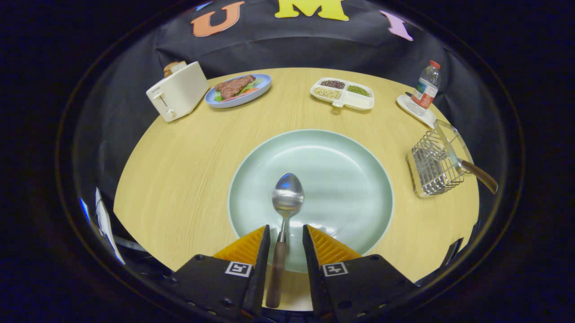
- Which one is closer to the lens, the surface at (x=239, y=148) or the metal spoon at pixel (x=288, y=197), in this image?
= metal spoon at pixel (x=288, y=197)
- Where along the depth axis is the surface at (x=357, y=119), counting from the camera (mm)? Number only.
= 260
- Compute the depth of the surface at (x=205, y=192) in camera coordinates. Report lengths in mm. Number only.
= 183
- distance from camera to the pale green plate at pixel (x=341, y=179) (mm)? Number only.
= 180
